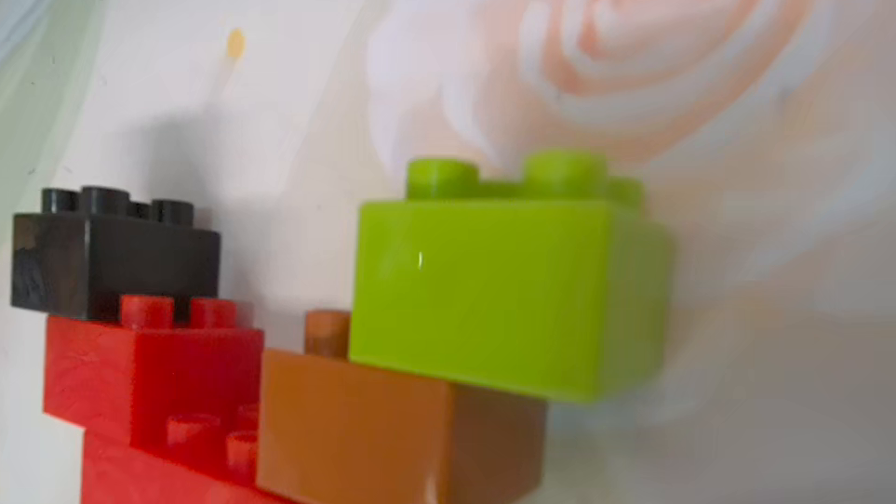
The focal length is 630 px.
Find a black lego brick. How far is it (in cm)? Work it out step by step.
Position in the image: (102, 245)
Edges: (13, 249), (218, 259)
Size in pixels = sqrt((218 - 13)^2 + (259 - 249)^2) = 205 px
True size ≈ 4.3 cm
Depth = focal length * true size / size in pixels = 630 * 4.3 / 205 = 13.2 cm
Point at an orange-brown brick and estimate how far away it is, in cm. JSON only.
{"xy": [412, 455], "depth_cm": 8.0}
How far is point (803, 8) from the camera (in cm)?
7.7
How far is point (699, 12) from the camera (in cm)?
8.4
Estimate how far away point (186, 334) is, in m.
0.119
